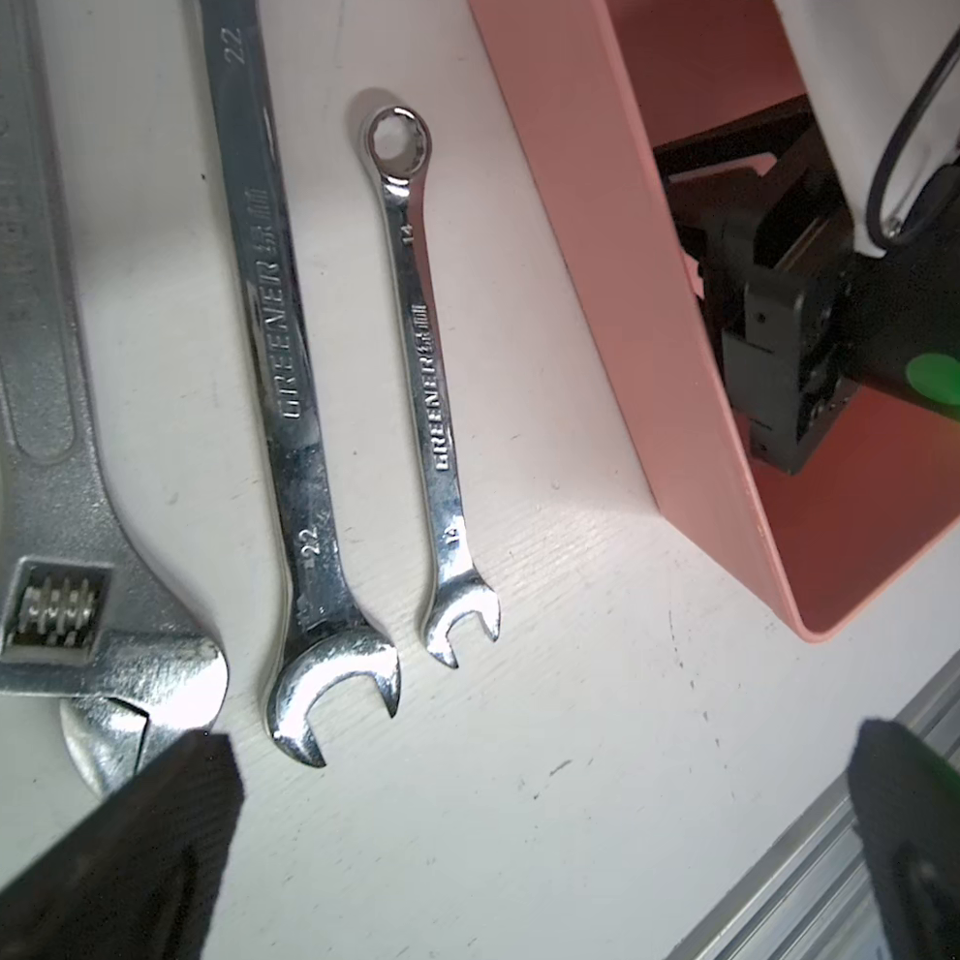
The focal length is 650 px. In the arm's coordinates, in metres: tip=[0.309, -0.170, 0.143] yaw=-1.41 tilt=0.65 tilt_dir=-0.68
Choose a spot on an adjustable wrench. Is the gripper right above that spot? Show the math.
Adjustable wrench: pixel (78, 631)
Spot straight below the gripper: (348, 534)
Gap right in the picture: about -0.071 m
Gap up in the picture: about -0.012 m
Picture right, in the arm's axes = (cos(yaw), sin(yaw)) = (cos(-1.41), sin(-1.41)) = (0.160, -0.987)
Picture up, in the arm's axes = (-sin(yaw), cos(yaw)) = (0.987, 0.160)
Move = gap right * picture right + gap up * picture up = -0.071 * (0.160, -0.987) + (-0.012) * (0.987, 0.160) = (-0.023, 0.068) m
Goal = tip + move = (0.309, -0.170) + (-0.023, 0.068) = (0.286, -0.102) m
Distance to move = sqrt((-0.023)^2 + 0.068^2) = 0.072 m
Lined up (within 0.02 m)? 0.072 >= 0.02, so no
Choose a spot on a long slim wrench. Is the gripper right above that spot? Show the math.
Long slim wrench: pixel (459, 595)
Spot straight below the gripper: (348, 534)
Gap right in the picture: about 0.037 m
Gap up in the picture: about -0.024 m
Picture right, in the arm's axes = (cos(yaw), sin(yaw)) = (cos(-1.41), sin(-1.41)) = (0.160, -0.987)
Picture up, in the arm's axes = (-sin(yaw), cos(yaw)) = (0.987, 0.160)
Move = gap right * picture right + gap up * picture up = 0.037 * (0.160, -0.987) + (-0.024) * (0.987, 0.160) = (-0.018, -0.040) m
Goal = tip + move = (0.309, -0.170) + (-0.018, -0.040) = (0.291, -0.210) m
Distance to move = sqrt((-0.018)^2 + (-0.040)^2) = 0.044 m
Lined up (within 0.02 m)? 0.044 >= 0.02, so no
